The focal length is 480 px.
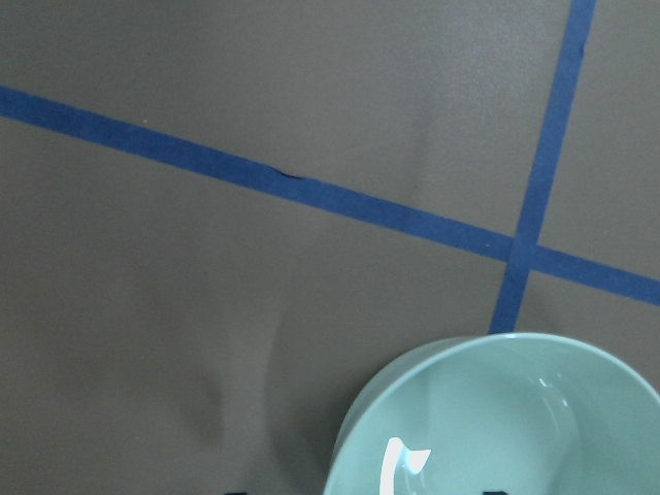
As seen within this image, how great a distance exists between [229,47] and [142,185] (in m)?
0.057

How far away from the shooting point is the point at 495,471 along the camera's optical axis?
18.0cm

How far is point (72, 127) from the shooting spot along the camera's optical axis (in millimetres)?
163

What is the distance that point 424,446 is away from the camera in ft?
0.580

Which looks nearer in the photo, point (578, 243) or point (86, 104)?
point (86, 104)

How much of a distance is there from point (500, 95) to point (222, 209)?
0.366 feet

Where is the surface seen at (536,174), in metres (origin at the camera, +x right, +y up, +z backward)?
(0.079, 0.029, -0.182)

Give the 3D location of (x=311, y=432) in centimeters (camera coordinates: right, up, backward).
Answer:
(-0.7, -6.7, -17.6)

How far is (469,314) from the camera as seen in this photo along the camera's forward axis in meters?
0.181

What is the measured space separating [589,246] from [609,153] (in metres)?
0.037

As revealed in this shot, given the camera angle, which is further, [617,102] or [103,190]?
[617,102]

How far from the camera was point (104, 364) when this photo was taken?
167mm

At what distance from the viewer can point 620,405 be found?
15.3 cm

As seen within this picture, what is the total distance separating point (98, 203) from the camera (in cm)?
16.5

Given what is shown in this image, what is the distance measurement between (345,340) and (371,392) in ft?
0.092

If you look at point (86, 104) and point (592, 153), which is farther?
point (592, 153)

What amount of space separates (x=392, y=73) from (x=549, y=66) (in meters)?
0.061

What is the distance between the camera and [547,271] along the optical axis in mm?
184

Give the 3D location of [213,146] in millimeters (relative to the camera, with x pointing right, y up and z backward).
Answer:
(-41, 36, -168)

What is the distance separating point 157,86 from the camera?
166mm

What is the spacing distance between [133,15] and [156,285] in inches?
3.66
